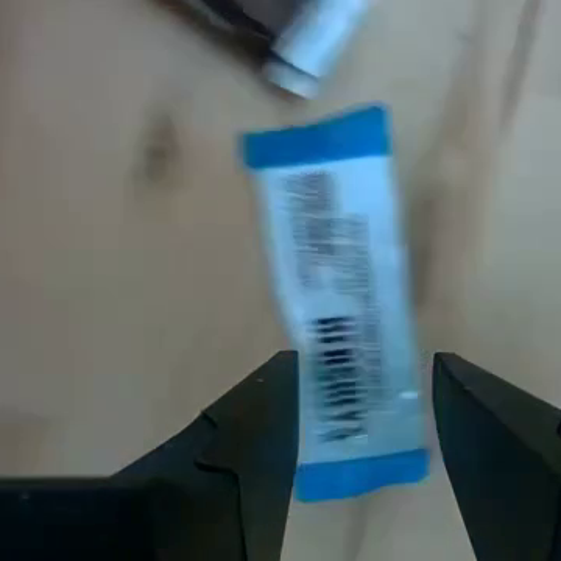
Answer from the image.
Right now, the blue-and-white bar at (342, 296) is 2cm from the gripper tips.
